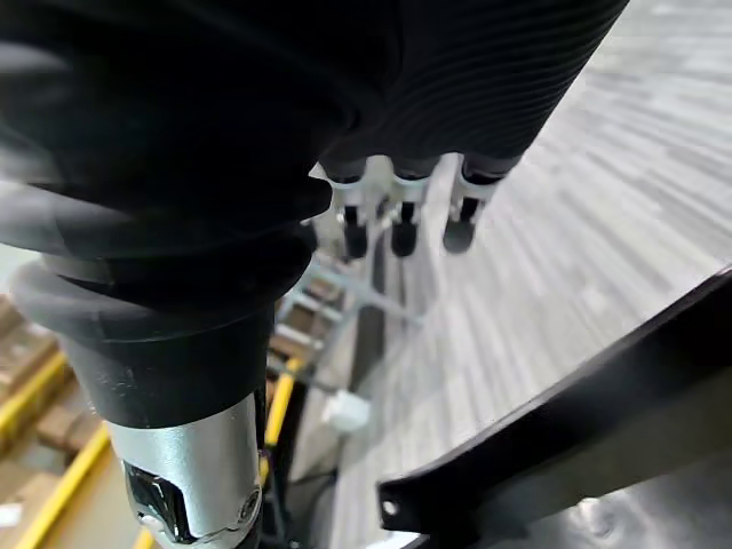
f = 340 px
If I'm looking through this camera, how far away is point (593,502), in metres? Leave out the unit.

0.107

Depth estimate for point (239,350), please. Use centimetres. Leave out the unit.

6.7

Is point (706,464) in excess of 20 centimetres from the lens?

Nope

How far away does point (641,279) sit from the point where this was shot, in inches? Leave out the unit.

26.2

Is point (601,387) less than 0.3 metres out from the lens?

Yep

